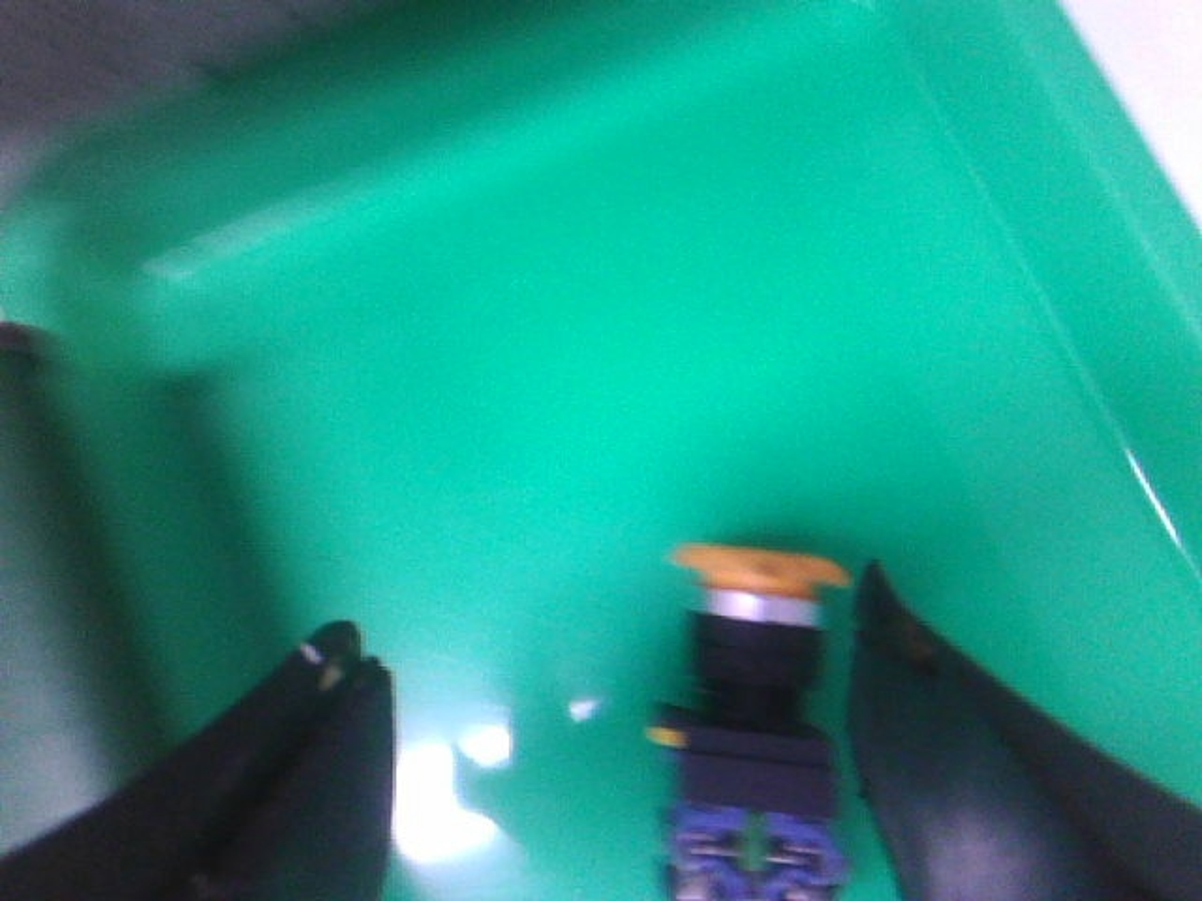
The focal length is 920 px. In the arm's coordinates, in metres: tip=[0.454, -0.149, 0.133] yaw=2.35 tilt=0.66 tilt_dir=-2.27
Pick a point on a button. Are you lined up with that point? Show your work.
Button: at (754, 704)
Going straight down, the gripper lands at: (649, 698)
Gap right in the picture ≈ 0.022 m
Gap up in the picture ≈ -0.002 m
Picture right, in the arm's axes = (cos(yaw), sin(yaw)) = (cos(2.35), sin(2.35)) = (-0.703, 0.711)
Picture up, in the arm's axes = (-sin(yaw), cos(yaw)) = (-0.711, -0.703)
Move = gap right · picture right + gap up · picture up = 0.022 · (-0.703, 0.711) + (-0.002) · (-0.711, -0.703) = (-0.014, 0.017) m
Target = tip + move = (0.454, -0.149) + (-0.014, 0.017) = (0.440, -0.132) m
Distance to move = √((-0.014)² + 0.017²) = 0.022 m
Lined up (within 0.02 m)? 0.022 ≥ 0.02, so no
